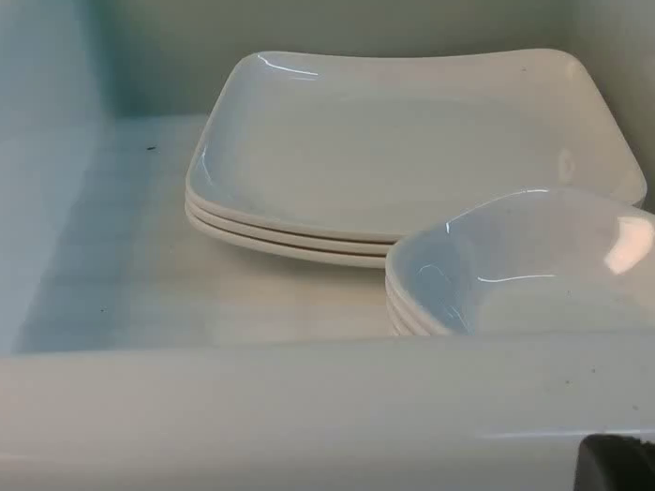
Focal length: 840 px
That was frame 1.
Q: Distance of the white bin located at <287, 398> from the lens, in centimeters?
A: roughly 14.3 centimetres
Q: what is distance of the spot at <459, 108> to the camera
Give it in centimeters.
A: roughly 53.3 centimetres
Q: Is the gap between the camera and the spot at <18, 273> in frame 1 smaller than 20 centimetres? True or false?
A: false
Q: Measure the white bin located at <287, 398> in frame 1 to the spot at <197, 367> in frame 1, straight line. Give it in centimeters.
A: roughly 1.8 centimetres
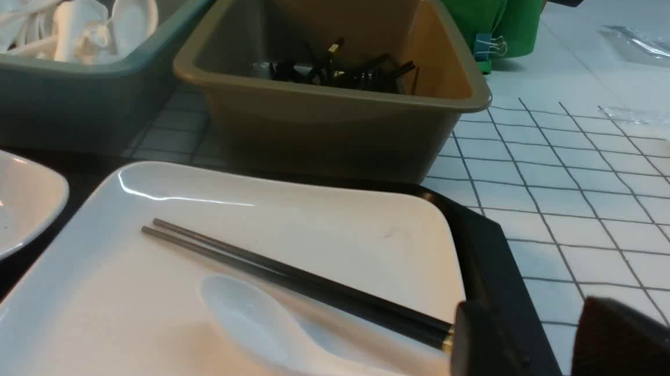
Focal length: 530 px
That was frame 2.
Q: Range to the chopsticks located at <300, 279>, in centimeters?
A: roughly 31.7 centimetres
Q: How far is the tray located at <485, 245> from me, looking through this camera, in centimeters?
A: roughly 33.0 centimetres
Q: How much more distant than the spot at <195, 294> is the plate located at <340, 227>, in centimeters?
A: roughly 5.8 centimetres
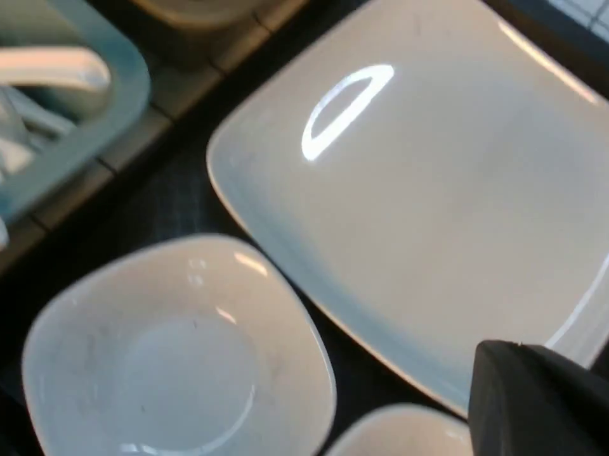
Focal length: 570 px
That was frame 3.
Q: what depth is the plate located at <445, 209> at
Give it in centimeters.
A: roughly 33.7 centimetres
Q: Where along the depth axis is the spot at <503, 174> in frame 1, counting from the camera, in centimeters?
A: roughly 46.5 centimetres
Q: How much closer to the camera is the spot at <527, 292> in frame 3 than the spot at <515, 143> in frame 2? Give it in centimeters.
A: 18.5 centimetres
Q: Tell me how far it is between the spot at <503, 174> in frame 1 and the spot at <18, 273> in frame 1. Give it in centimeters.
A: roughly 25.6 centimetres
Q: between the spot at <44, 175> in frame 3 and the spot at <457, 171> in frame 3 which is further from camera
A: the spot at <457, 171> in frame 3
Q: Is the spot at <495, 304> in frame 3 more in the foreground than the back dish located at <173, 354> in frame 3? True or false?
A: false
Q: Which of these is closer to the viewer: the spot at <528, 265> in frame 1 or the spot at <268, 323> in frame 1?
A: the spot at <528, 265> in frame 1
